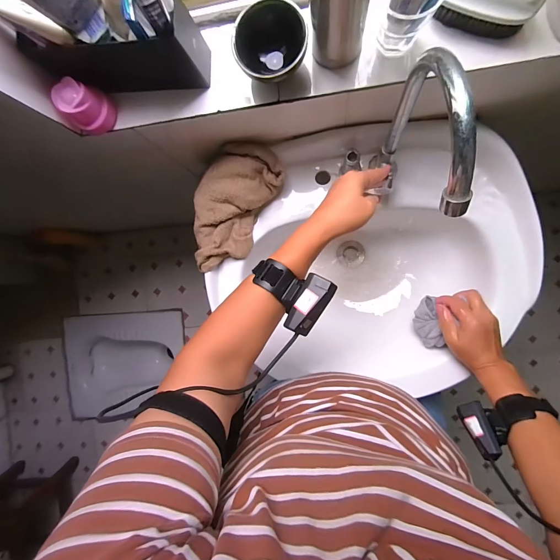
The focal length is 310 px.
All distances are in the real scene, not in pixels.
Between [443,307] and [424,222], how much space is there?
197mm

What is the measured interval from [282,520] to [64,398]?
4.780 ft

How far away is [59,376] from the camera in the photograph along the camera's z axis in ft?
4.238

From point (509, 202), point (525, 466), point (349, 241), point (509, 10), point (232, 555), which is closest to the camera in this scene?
point (232, 555)

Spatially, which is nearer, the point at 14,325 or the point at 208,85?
the point at 208,85

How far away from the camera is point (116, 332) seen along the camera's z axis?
127.1cm

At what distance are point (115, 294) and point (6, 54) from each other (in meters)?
1.006

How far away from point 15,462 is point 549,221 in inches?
89.20

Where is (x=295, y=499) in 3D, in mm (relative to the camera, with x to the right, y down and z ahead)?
(11, 162, 232)

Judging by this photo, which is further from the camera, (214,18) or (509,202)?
(509,202)

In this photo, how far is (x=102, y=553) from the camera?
0.167m

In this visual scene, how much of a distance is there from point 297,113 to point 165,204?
1055mm

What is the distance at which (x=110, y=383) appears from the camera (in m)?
1.403

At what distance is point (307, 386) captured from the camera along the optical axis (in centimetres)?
48.1

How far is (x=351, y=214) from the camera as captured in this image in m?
0.372

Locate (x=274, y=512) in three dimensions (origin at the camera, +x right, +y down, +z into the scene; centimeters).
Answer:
(-0.4, 16.2, 21.9)

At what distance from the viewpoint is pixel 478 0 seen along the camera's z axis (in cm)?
33.9

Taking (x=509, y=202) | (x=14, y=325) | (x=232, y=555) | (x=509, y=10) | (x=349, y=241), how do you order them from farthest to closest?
(x=14, y=325)
(x=349, y=241)
(x=509, y=202)
(x=509, y=10)
(x=232, y=555)

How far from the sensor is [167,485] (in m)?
0.205

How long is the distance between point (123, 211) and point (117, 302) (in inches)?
14.77

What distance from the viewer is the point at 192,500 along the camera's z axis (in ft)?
0.681

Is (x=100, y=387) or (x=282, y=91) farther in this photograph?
(x=100, y=387)

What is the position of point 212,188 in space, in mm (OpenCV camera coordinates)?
(-113, -154, 525)
